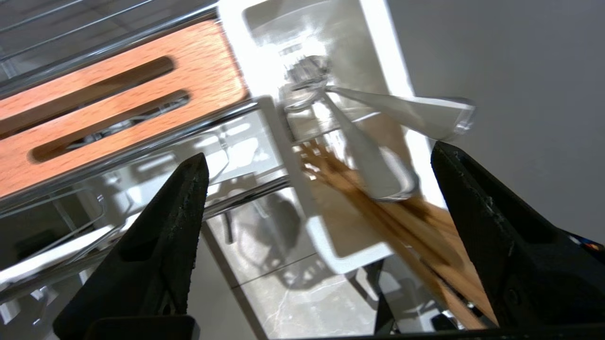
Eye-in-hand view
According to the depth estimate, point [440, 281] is 140 mm from the camera.
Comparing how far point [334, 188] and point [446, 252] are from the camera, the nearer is point [446, 252].
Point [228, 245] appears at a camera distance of 784 mm.
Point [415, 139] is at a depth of 166 mm.
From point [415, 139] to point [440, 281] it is 73 mm.
